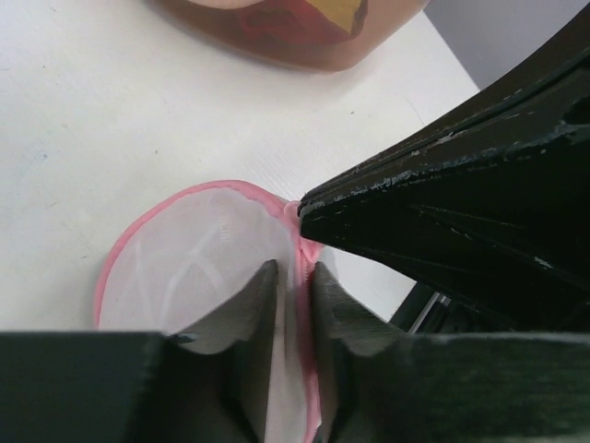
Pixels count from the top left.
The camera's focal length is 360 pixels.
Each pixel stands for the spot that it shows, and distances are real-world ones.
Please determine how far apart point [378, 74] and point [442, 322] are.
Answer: ~11.5 inches
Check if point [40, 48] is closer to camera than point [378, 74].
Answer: yes
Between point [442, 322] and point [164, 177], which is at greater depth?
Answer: point [442, 322]
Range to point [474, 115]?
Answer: ~3.6 inches
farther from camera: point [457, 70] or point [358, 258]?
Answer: point [457, 70]
